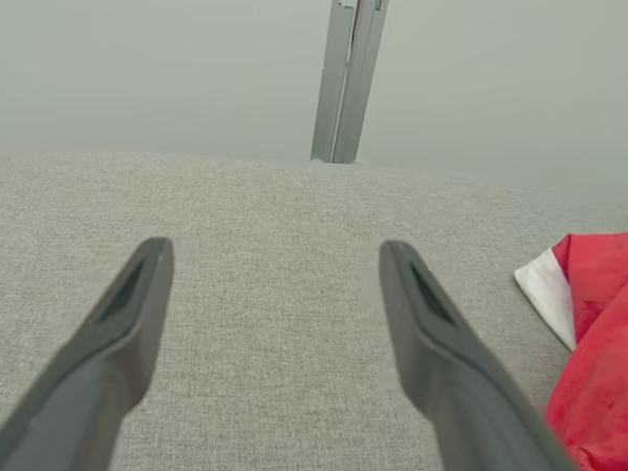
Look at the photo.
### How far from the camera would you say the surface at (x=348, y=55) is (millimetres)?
Looking through the camera, the surface at (x=348, y=55) is about 737 millimetres away.

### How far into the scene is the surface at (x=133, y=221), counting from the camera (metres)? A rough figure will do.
The camera is separated from the surface at (x=133, y=221) by 0.35 metres.

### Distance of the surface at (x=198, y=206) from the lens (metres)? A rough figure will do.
The distance between the lens and the surface at (x=198, y=206) is 0.38 metres.

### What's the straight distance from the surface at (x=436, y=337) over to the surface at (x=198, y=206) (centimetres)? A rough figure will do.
The distance from the surface at (x=436, y=337) to the surface at (x=198, y=206) is 32 centimetres.

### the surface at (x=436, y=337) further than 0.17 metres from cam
No.

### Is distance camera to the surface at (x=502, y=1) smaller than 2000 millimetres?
Yes.

